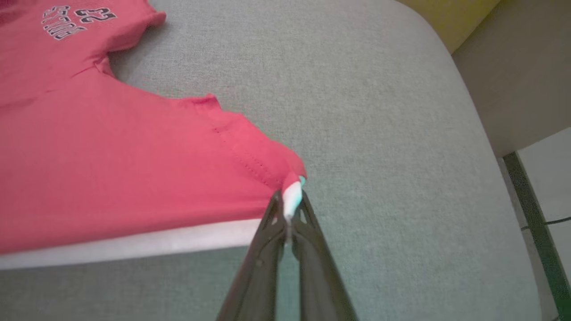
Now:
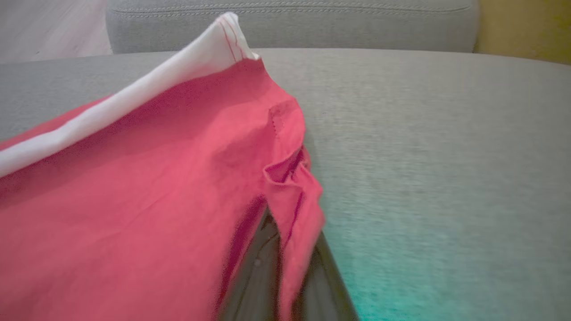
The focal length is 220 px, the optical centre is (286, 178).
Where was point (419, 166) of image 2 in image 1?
[218, 23]
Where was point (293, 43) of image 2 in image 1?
out of view
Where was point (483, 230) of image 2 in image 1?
[240, 46]
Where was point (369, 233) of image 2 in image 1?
[181, 45]
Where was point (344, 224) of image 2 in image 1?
[170, 42]
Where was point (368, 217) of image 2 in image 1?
[183, 40]
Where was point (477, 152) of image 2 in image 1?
[253, 19]
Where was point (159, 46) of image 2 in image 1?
out of view
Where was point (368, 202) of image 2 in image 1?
[185, 35]
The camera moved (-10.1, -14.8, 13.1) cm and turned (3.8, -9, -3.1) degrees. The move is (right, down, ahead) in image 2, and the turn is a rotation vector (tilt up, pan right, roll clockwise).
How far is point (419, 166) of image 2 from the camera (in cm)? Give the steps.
Match in image 1: (218, 23)
Lens distortion: small
Without the rotation = (218, 23) rotated by (-3.8, 9, 3.1) degrees = (264, 46)
Disparity in x = 264 − 419 = -155 px
Pixels from centre = 264 − 286 = -22 px
Depth = (focal length × move right − pixels from centre × move ahead) / disparity = (220 × (-10.1) − (-22) × 13.1) / (-155) = (-2222 − (-288.2)) / (-155) = -1933.8 / (-155) = 12.5 cm
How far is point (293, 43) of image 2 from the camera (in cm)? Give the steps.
Match in image 1: out of view, so can't triangulate
Depth by eye ≈ 29.3 cm
